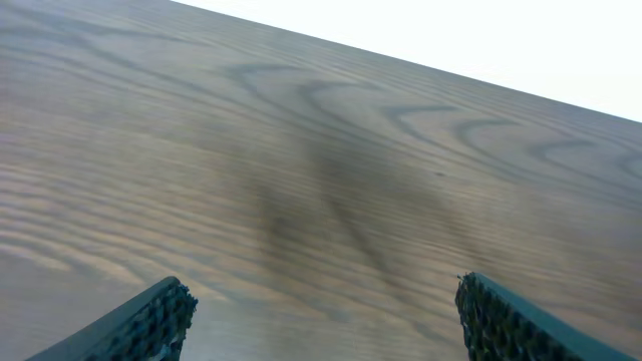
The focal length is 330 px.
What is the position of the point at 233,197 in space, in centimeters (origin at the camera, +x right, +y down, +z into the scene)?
(-8.8, 1.6, 32.1)

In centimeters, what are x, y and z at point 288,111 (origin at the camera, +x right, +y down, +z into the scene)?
(-4.0, -8.0, 37.8)

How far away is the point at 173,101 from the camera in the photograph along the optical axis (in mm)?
357

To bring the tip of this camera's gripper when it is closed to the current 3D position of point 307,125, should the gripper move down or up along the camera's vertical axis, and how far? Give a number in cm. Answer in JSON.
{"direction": "up", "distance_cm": 9.7}

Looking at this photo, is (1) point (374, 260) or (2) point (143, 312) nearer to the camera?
(2) point (143, 312)

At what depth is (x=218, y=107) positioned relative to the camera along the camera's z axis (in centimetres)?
36.4

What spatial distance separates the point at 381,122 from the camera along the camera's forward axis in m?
0.395

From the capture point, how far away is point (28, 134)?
1.024 feet

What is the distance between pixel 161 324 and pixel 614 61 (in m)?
0.549

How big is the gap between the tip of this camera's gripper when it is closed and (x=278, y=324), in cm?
20.6

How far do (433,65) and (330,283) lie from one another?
13.07 inches

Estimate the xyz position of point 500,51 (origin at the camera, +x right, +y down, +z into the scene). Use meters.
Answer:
(0.229, -0.167, 0.417)

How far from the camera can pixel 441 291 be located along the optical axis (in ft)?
1.033

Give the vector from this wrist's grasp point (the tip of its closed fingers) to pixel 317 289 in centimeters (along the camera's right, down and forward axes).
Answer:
(-0.4, 6.5, 20.0)

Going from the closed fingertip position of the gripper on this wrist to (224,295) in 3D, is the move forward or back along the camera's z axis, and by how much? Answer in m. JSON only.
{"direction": "forward", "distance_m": 0.184}

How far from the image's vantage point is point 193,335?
262 millimetres

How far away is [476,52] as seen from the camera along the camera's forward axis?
424mm

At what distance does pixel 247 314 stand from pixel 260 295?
0.019 m

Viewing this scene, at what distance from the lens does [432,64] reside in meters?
0.451

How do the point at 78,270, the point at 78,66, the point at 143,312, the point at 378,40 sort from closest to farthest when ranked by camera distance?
the point at 143,312 < the point at 78,270 < the point at 78,66 < the point at 378,40

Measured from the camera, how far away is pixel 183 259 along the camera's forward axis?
0.941 ft

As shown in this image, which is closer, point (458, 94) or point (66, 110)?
point (66, 110)

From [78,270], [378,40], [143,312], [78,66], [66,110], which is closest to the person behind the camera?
[143,312]

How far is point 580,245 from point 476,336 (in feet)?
1.254

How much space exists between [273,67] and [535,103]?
370mm

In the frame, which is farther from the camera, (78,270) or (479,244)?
(479,244)
